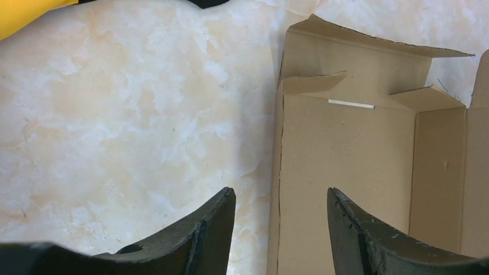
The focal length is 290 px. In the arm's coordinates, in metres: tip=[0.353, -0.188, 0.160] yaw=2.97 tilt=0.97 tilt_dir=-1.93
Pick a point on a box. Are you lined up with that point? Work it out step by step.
Box: pixel (442, 165)
Spot straight below the gripper: (242, 187)
Gap right in the image ≈ 0.219 m
Gap up in the image ≈ 0.025 m
Image right, in the arm's axes = (cos(yaw), sin(yaw)) = (cos(2.97), sin(2.97)) = (-0.985, 0.171)
Image up, in the arm's axes = (-sin(yaw), cos(yaw)) = (-0.171, -0.985)
Move = gap right × image right + gap up × image up = 0.219 × (-0.985, 0.171) + 0.025 × (-0.171, -0.985) = (-0.220, 0.013) m
Goal = tip + move = (0.353, -0.188) + (-0.220, 0.013) = (0.133, -0.175) m
Length of the move = √((-0.220)² + 0.013²) = 0.220 m
Lined up (within 0.02 m)? 0.220 ≥ 0.02, so no
